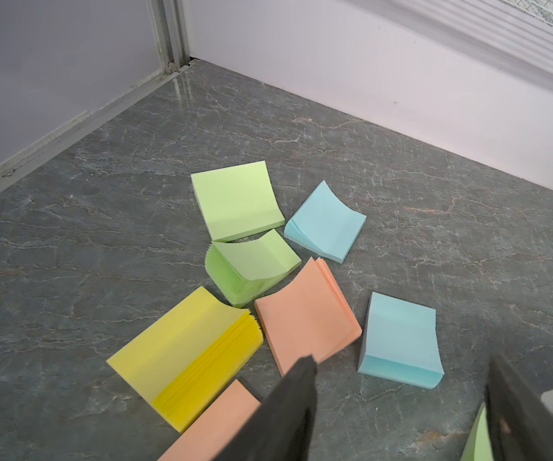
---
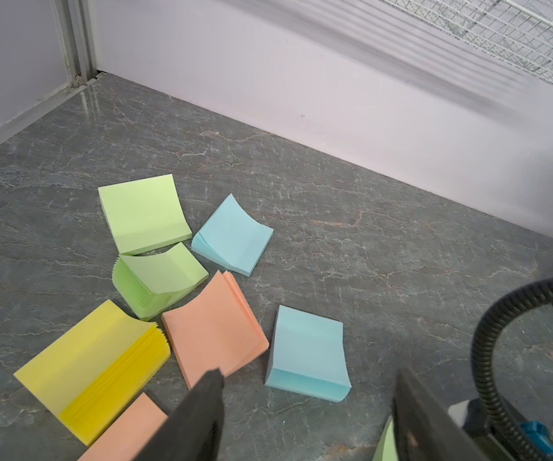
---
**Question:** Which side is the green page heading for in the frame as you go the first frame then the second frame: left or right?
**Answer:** left

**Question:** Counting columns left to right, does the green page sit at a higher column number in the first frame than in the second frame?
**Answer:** yes

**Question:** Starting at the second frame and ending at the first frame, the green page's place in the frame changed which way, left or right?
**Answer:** right

